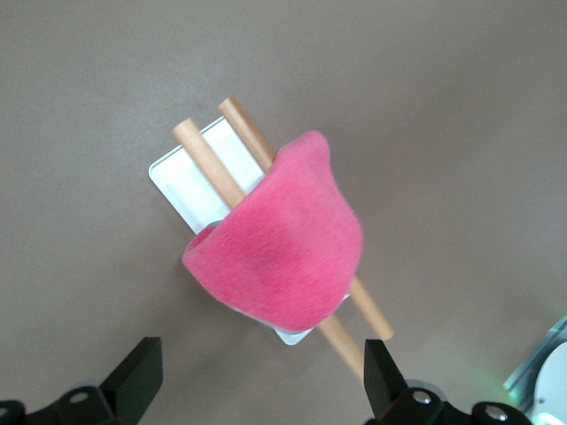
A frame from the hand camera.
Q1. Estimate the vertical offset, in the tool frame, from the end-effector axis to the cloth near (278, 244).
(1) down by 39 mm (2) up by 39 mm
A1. 2

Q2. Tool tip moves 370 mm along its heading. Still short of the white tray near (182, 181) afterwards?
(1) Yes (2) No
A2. 2

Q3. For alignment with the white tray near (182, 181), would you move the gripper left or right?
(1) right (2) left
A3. 2

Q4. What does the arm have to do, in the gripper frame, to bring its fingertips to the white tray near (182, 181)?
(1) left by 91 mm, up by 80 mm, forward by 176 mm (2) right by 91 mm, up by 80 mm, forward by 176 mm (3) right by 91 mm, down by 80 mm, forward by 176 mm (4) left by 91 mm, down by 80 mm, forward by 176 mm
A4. 1

